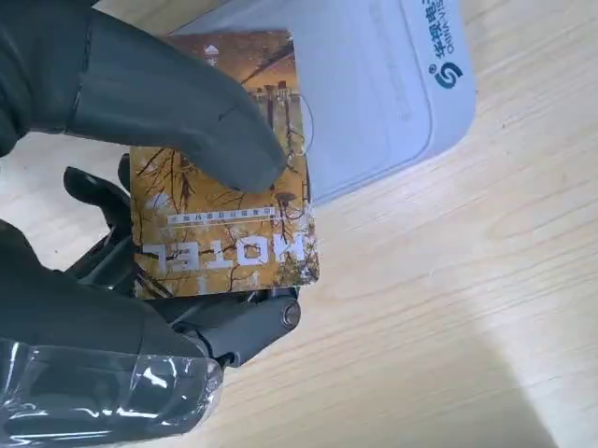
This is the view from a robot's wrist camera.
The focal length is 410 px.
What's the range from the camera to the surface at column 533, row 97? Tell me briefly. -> Depth: 186 mm.
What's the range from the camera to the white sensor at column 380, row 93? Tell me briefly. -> Depth: 159 mm.
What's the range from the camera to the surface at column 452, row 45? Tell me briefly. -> Depth: 156 mm.
